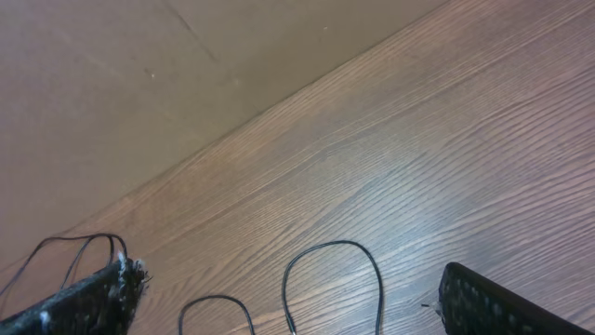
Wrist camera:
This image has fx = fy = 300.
Operator: From the camera, how far is the spot at <357, 84>? A rough figure will do. Spell it out.
Robot: sixty-one centimetres
Operator: Taking depth into account, what's the distance between the spot at <26, 104> and the spot at <588, 126>? A rough figure will do. Spell it out.
Robot: eighty-five centimetres
Operator: What's the additional depth of the spot at <359, 120> compared with the spot at <471, 196>? A rough figure will do. Spell it out.
Robot: eleven centimetres
Operator: What's the range from the camera to the spot at <233, 119>? A rough figure will do. Spell it out.
Robot: sixty-five centimetres
Operator: Is the spot at <588, 126> at less than 100 centimetres from the camera? Reply YES or NO.
Robot: YES
Operator: As seen in the photo, which lies farther from the camera: the spot at <206, 263> or the spot at <26, 104>?
Robot: the spot at <206, 263>
